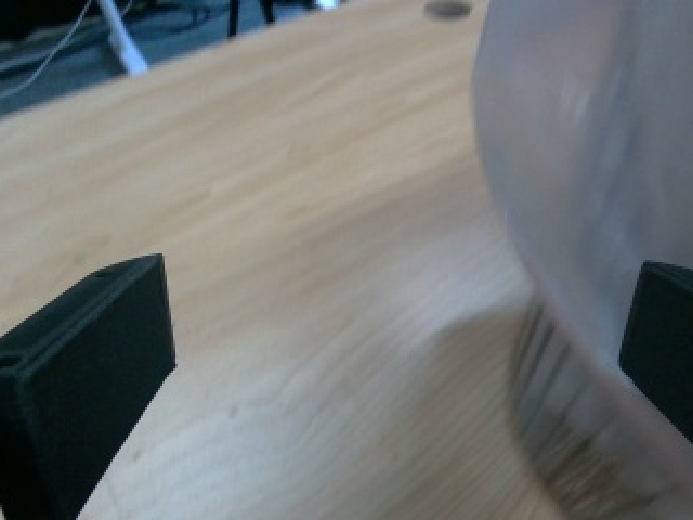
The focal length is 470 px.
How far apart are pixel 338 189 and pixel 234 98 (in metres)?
0.150

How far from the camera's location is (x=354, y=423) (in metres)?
0.225

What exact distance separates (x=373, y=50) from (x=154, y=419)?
368 millimetres

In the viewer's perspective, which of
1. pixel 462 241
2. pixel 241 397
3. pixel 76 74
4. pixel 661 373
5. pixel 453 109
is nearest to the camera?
pixel 661 373

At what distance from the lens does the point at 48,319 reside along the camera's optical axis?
66 mm

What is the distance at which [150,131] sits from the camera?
384 millimetres

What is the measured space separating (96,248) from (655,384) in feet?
1.030

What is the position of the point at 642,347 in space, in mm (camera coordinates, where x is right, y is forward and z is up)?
(55, 86, -16)

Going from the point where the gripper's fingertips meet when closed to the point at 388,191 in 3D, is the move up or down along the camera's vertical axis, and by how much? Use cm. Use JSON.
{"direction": "up", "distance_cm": 5.4}

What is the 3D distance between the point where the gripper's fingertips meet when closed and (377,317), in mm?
150

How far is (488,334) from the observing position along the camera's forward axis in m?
0.250

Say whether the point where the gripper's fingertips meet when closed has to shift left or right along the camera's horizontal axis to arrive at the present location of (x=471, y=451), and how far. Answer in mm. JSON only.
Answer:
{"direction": "right", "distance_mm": 46}

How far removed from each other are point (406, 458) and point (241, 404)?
84mm

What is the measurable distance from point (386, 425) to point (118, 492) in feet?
0.412

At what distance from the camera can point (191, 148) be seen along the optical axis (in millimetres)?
367

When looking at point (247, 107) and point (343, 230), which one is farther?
point (247, 107)

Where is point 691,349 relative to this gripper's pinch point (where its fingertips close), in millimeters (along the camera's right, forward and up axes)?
(45, -38, -7)

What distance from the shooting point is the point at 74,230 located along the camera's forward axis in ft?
1.045

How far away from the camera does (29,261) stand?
30.3cm

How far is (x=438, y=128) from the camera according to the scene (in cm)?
36.4

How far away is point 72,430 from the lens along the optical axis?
6.2 cm

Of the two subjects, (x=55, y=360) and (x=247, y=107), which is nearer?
(x=55, y=360)

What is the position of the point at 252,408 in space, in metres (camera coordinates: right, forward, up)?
(-0.047, 0.233, -0.073)

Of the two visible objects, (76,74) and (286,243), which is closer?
(286,243)

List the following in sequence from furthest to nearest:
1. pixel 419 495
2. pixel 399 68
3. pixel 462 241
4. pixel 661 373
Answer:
pixel 399 68
pixel 462 241
pixel 419 495
pixel 661 373

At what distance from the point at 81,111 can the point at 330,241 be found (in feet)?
0.895

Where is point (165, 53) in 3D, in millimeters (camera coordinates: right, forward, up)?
(-651, 1695, 745)
